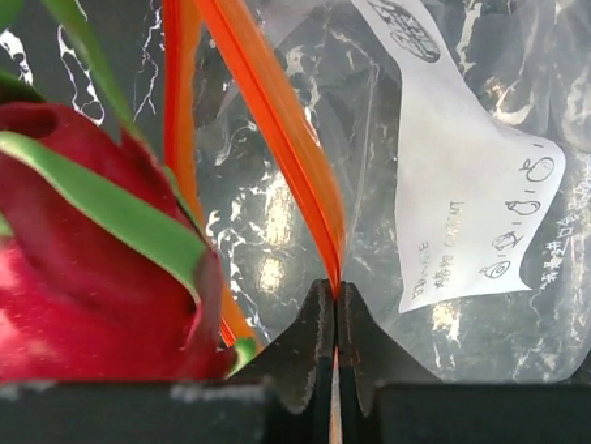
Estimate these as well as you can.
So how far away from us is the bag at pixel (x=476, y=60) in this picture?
Roughly 29.3 cm.
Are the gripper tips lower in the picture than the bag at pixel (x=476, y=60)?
Yes.
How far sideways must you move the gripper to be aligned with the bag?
Right 8.0 cm.
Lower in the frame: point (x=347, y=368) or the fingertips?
Point (x=347, y=368).
